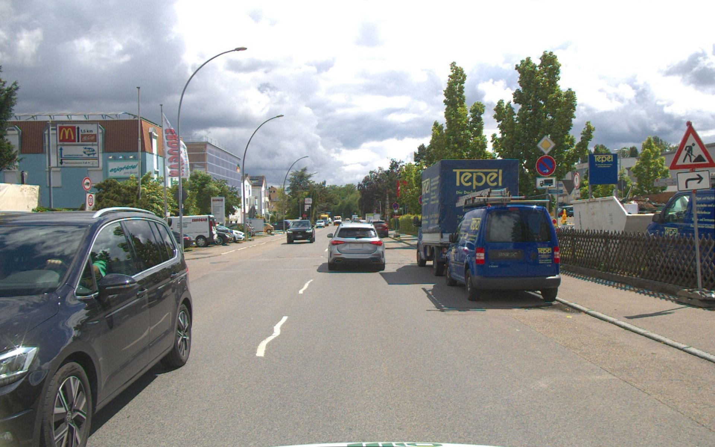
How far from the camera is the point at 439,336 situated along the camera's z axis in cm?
812

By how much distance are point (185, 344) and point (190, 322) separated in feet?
1.54

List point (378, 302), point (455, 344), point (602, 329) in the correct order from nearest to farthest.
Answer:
point (455, 344) < point (602, 329) < point (378, 302)

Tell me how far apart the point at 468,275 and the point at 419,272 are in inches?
237

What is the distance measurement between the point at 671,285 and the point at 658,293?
1.56 ft

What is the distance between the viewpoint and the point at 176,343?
6.03 meters

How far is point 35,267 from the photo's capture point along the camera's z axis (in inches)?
234

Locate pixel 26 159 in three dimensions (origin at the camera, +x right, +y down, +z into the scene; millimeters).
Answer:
(-10237, -1739, 18272)

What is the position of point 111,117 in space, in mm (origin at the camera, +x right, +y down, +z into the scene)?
(-23781, -9239, 56718)

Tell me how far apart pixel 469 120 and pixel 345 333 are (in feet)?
100.0

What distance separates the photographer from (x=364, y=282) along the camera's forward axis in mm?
15240

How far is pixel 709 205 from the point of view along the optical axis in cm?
1196

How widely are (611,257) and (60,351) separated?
1539 cm

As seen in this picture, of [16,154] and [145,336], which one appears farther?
[16,154]

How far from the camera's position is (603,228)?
14879 millimetres

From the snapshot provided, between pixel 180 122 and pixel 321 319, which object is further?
pixel 180 122

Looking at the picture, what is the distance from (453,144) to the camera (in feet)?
120

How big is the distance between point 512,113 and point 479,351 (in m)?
24.3

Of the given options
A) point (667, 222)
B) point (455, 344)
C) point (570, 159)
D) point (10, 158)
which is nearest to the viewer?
point (455, 344)

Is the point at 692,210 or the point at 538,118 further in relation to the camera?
the point at 538,118

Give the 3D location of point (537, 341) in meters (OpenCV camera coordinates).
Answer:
(2.24, 1.49, 7.72)

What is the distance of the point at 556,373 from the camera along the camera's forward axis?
20.0 ft

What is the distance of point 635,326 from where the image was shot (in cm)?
867
